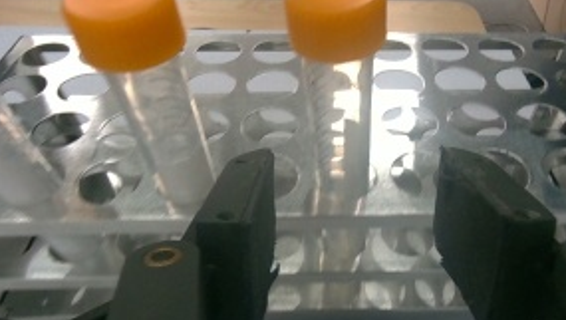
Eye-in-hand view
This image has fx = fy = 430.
What's the depth of point (147,26) in this frame, in mm? Just the number.
=> 84
Can you tell how far the metal tube rack at pixel (511,100) is from the camera, in mm? Just the number.
=> 152
i need the depth for point (217,223)
In mm, please. Just the number.
=> 76
